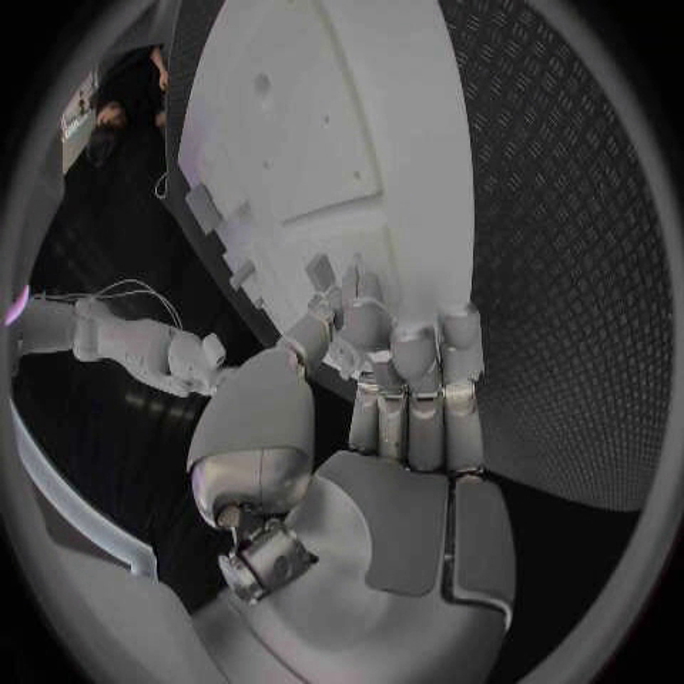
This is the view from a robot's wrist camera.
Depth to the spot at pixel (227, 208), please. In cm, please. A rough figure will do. approx. 17 cm
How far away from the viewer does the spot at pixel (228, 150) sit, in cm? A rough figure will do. approx. 13 cm
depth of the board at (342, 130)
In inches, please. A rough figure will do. approx. 3 in
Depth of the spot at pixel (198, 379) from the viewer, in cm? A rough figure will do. approx. 32 cm
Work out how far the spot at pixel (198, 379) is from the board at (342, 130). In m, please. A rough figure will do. approx. 0.40 m
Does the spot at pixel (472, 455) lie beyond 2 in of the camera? yes
